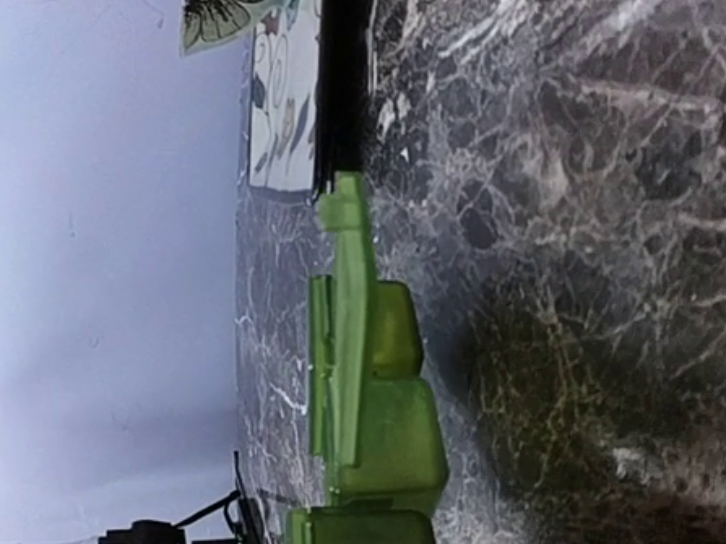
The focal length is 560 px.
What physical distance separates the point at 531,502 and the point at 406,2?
147mm

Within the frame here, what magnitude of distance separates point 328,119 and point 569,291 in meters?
0.13

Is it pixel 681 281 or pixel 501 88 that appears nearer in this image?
pixel 681 281

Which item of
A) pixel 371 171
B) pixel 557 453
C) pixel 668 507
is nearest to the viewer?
pixel 668 507

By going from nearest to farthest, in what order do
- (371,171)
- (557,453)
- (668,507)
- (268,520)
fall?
(668,507)
(557,453)
(371,171)
(268,520)

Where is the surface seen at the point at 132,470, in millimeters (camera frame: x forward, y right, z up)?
(673, -312, -264)

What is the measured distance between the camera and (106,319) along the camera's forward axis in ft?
2.14

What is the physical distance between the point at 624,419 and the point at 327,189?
0.14m

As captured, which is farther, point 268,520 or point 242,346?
point 242,346

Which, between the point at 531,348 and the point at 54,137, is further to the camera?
the point at 54,137

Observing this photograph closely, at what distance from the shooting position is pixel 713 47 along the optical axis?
0.203 feet

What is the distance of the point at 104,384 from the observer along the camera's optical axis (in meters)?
0.66

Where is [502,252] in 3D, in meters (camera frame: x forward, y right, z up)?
(0.116, 0.030, 0.004)

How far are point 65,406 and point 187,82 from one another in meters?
0.45

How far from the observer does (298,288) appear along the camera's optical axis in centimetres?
30.9

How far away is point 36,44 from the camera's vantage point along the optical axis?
600mm

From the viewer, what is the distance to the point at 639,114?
3.03 inches

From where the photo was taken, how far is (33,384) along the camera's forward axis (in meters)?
0.63

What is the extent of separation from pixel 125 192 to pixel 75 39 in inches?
8.68

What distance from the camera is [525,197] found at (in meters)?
0.11

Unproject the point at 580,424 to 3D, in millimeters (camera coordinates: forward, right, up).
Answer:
(89, 38, -26)

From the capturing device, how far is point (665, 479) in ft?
0.23

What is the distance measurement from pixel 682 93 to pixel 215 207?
0.66 meters
